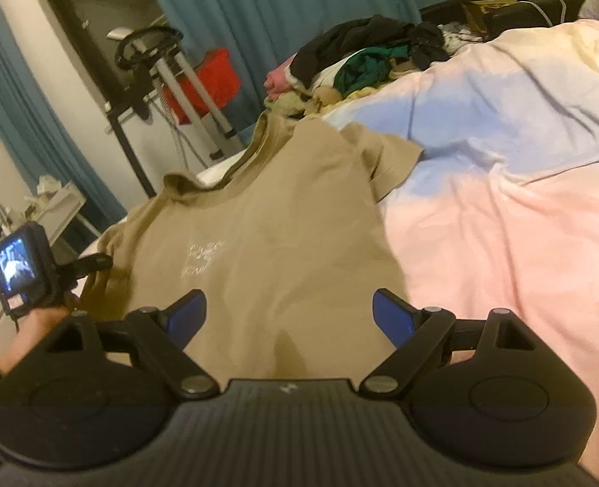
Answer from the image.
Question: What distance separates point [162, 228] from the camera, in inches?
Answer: It's 17.3 in away.

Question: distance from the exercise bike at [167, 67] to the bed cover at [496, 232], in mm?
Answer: 1016 mm

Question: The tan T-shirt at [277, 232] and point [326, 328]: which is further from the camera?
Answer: The tan T-shirt at [277, 232].

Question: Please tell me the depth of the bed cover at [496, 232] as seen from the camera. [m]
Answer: That's 0.214 m.

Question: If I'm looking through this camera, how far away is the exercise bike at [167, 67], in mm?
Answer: The camera is 833 mm from the exercise bike at [167, 67].

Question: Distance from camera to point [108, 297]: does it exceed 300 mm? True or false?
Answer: true

